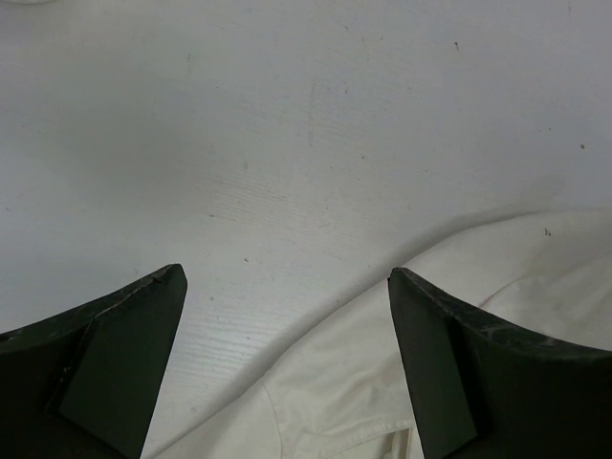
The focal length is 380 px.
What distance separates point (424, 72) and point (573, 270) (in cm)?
29.5

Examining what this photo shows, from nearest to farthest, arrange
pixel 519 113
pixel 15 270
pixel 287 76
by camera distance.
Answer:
pixel 15 270 < pixel 287 76 < pixel 519 113

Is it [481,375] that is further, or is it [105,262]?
[105,262]

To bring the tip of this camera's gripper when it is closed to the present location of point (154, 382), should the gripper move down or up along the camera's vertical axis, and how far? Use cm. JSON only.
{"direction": "down", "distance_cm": 3.2}

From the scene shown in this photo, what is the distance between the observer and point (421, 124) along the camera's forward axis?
37.6 centimetres

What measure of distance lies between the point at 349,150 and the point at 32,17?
0.269 m

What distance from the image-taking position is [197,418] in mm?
313

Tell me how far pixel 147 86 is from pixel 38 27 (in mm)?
83

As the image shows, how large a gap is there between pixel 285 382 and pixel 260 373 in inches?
1.01

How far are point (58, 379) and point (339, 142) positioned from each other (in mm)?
310

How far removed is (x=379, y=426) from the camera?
34.0 cm

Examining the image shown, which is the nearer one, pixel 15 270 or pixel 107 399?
pixel 107 399

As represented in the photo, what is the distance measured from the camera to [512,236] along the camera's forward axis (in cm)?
41.3

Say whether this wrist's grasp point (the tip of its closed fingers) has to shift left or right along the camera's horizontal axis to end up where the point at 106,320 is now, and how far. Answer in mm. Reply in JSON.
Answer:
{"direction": "left", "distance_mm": 42}

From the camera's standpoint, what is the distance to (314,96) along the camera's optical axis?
34.2 cm

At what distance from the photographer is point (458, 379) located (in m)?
0.085

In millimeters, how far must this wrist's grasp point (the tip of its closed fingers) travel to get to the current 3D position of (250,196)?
186

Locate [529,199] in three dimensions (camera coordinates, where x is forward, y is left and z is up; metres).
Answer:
(0.420, -0.260, 0.038)

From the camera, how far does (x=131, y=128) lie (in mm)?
296

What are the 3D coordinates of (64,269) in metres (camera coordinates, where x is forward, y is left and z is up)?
(0.283, 0.178, -0.027)

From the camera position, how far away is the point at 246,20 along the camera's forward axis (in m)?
0.323

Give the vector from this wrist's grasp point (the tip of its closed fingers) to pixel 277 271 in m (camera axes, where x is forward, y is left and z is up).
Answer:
(0.183, 0.013, -0.017)

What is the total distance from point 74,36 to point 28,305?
0.675ft

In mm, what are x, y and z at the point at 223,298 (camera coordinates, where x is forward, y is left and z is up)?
(319, 64, -56)

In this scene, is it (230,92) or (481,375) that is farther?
(230,92)

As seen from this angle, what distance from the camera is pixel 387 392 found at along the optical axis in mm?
327

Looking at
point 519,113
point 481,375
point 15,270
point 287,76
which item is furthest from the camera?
point 519,113
